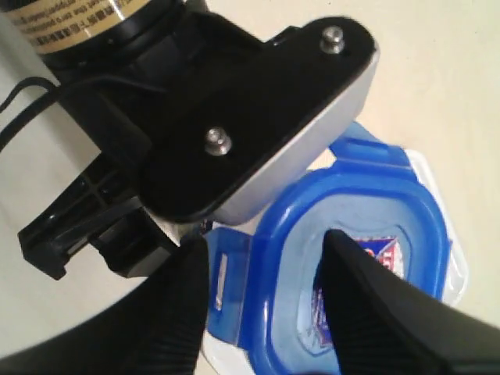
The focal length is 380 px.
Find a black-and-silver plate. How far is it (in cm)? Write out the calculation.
Location: (258, 132)
Opposite edges: (158, 214), (371, 36)
Size in the image = sqrt((371 - 158)**2 + (214 - 36)**2) = 278 px
Actual size ~ 7.0 cm
Depth = focal length * actual size / size in the image = 380 * 7.0 / 278 = 9.6 cm
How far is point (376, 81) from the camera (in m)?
0.350
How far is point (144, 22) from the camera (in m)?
0.121
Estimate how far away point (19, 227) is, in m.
0.240
